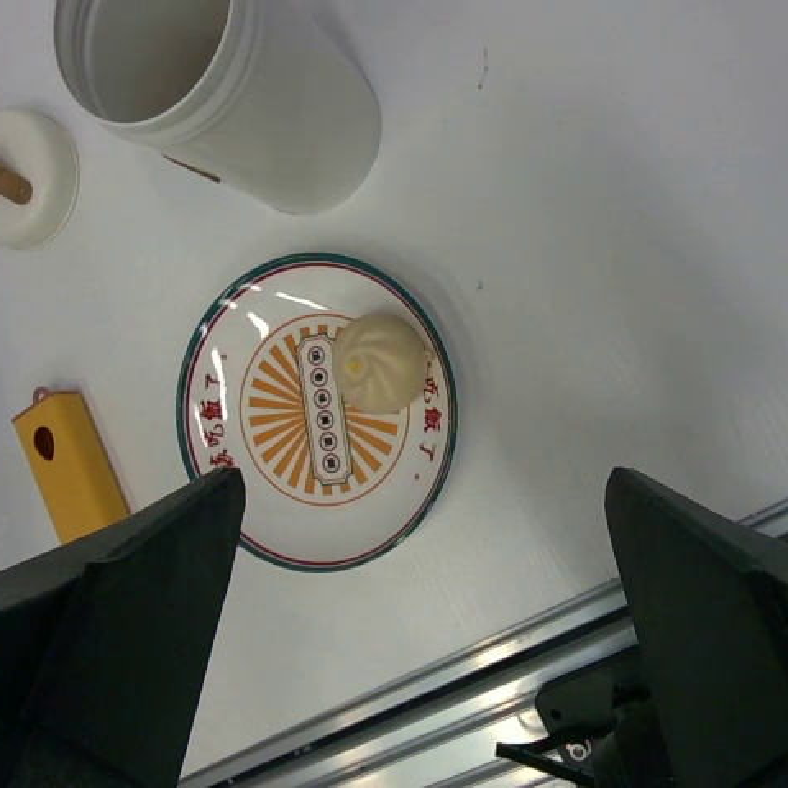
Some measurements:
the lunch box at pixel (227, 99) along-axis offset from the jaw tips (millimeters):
210
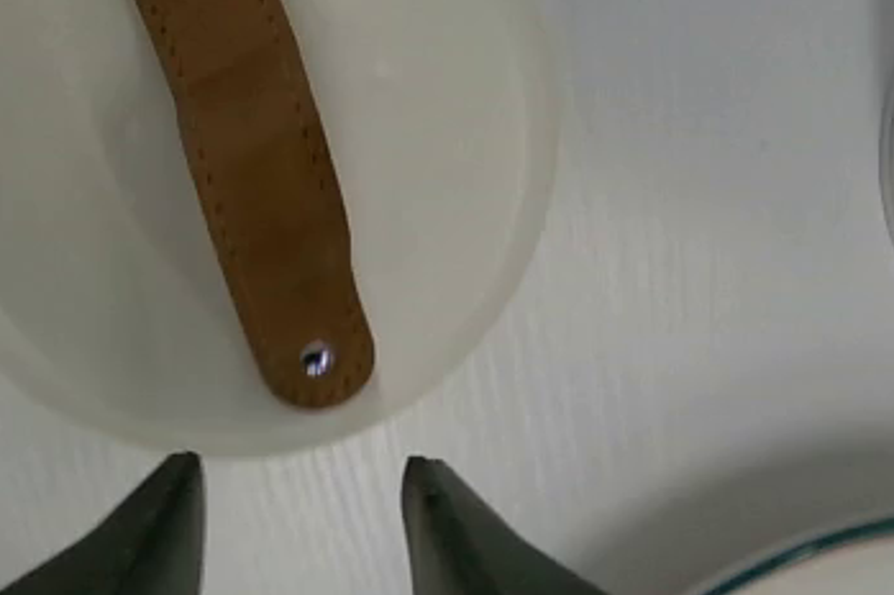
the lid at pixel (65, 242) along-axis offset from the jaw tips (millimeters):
45
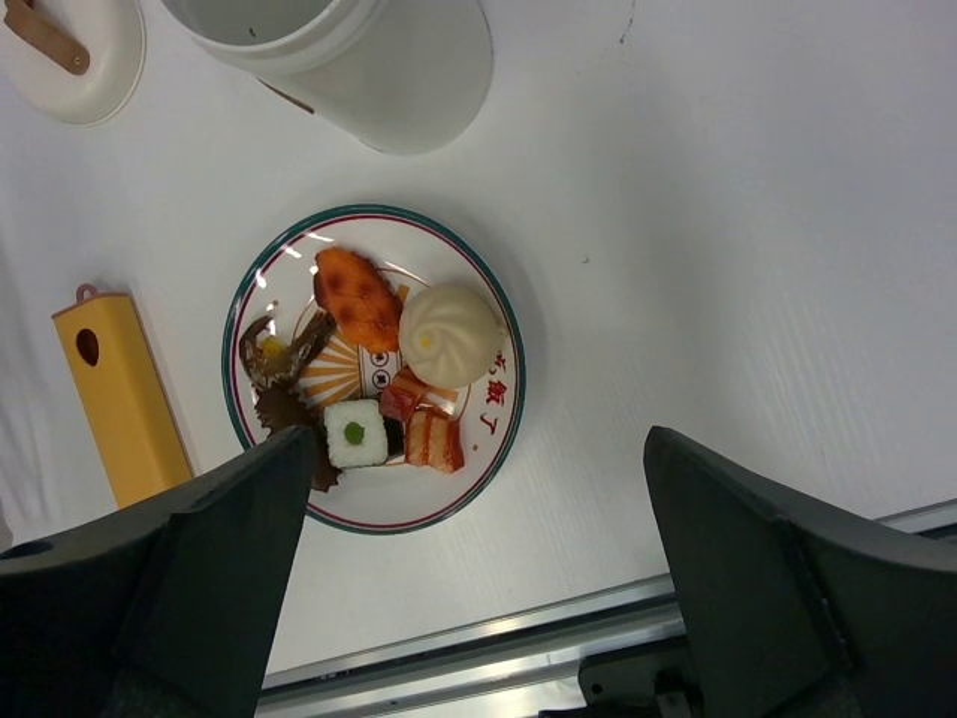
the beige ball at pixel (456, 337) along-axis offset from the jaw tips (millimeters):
133
